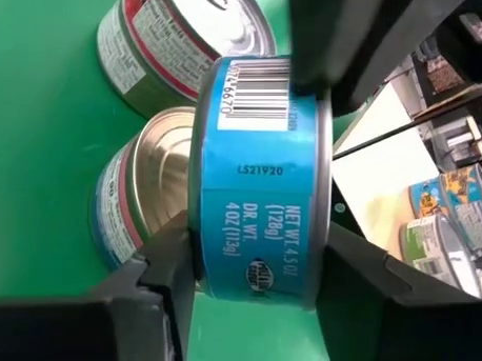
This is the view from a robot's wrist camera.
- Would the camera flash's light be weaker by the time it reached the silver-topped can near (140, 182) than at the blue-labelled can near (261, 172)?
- yes
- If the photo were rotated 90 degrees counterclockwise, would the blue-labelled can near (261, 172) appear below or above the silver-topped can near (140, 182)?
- above
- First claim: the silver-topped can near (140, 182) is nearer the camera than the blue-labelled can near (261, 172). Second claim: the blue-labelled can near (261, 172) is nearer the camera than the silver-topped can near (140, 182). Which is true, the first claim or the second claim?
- the second claim
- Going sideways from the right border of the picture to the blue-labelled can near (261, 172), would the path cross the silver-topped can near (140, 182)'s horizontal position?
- no
